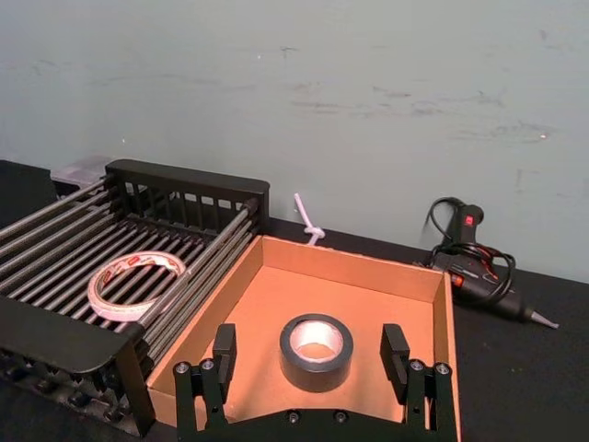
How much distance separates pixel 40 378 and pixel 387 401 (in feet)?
0.866

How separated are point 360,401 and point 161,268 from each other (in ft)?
0.797

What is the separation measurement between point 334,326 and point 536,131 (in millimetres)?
283

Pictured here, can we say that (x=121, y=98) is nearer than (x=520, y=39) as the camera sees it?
No

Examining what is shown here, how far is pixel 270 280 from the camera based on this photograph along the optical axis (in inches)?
15.66

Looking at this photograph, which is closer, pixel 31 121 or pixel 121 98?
pixel 121 98

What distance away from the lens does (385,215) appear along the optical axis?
46.2 centimetres

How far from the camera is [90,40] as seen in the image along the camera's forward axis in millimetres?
495

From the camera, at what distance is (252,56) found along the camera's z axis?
0.424 metres

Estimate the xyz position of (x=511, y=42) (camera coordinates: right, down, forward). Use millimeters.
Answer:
(201, -172, 336)

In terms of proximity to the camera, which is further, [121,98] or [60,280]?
[121,98]

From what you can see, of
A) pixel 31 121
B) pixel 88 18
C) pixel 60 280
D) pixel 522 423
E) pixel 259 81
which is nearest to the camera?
pixel 522 423

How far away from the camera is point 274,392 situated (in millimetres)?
282

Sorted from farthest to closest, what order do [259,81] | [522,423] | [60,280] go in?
[259,81]
[60,280]
[522,423]

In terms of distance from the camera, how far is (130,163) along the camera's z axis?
44.9 cm

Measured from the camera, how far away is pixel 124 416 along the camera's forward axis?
0.258m

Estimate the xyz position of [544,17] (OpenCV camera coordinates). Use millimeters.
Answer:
(221, -186, 321)

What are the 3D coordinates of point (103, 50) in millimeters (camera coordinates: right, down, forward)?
(-266, -243, 495)

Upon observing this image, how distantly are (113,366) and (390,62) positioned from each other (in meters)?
0.367

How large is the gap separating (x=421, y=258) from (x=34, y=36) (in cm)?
63.3

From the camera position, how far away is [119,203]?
1.516 ft

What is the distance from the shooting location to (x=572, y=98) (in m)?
0.341

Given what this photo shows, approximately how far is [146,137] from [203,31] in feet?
0.612
